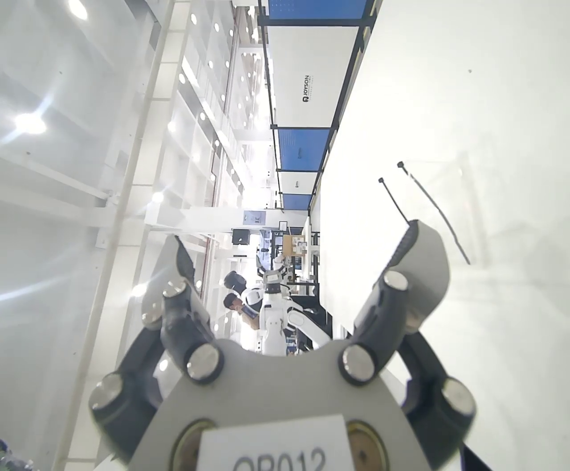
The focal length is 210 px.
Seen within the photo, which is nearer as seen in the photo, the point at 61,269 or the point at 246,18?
the point at 61,269

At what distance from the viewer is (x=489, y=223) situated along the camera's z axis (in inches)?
5.54

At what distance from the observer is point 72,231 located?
4.444 meters

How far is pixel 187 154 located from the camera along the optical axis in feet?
22.166

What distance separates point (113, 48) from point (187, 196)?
162.47 inches

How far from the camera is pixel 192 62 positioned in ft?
21.321

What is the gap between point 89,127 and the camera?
4714mm

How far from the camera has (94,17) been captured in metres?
4.540

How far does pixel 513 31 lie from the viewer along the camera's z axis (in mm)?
126

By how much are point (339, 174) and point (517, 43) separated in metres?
0.480

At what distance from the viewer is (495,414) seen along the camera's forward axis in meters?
0.130

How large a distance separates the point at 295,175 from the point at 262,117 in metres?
4.963

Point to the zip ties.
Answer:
(391, 197)

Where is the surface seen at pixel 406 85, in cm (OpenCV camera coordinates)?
(15.1, -17.8, 25.6)

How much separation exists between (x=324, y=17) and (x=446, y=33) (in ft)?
7.897

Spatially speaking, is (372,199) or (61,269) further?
(61,269)

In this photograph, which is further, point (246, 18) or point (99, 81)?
point (246, 18)

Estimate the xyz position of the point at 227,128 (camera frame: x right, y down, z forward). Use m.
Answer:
(-2.348, -3.738, 7.699)
